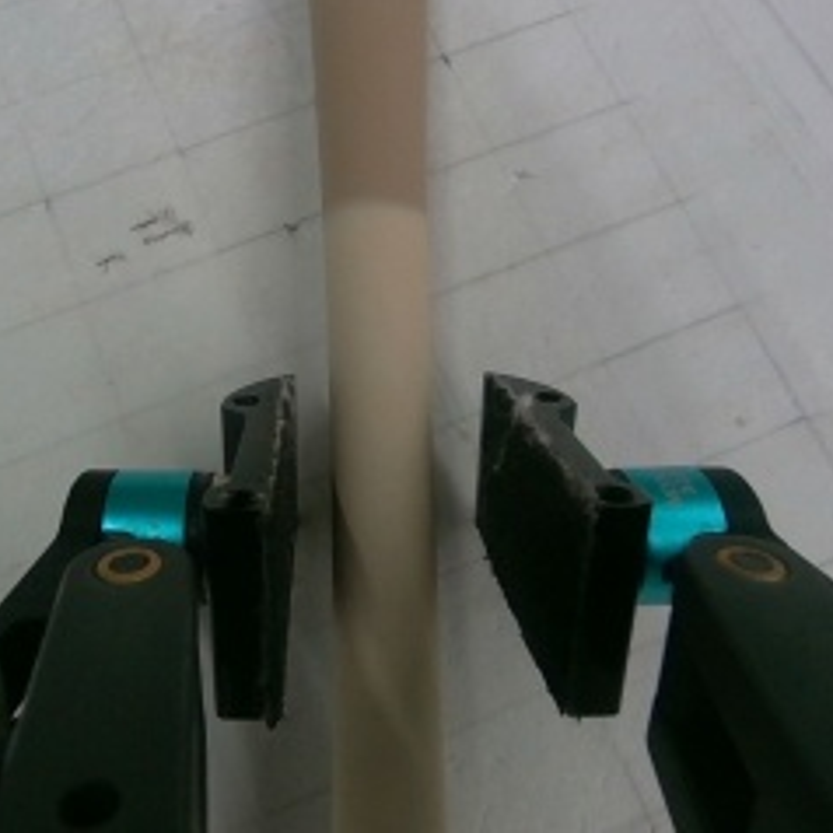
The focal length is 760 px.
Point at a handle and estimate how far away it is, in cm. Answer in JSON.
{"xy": [369, 344], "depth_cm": 9.2}
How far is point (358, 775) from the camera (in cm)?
8.7
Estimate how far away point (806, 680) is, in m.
0.055
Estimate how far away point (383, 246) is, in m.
0.091
